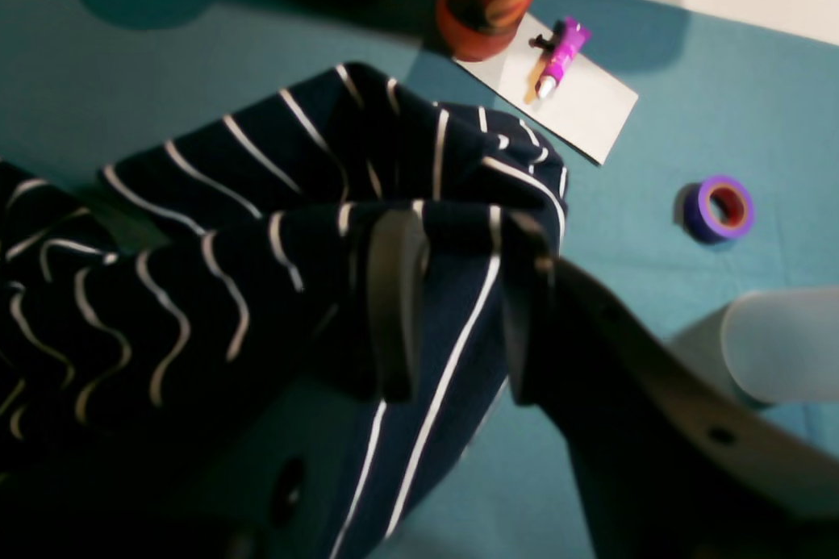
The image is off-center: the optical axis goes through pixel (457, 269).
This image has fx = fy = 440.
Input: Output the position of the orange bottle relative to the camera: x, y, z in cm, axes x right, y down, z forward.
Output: 1.4, -16.7, 28.5
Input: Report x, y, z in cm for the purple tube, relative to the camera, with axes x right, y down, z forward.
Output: 7.9, -16.5, 34.0
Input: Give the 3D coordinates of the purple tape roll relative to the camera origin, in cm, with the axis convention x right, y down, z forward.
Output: 20.8, -4.8, 35.1
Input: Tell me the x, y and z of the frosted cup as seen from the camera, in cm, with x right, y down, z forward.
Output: 22.6, 4.3, 26.3
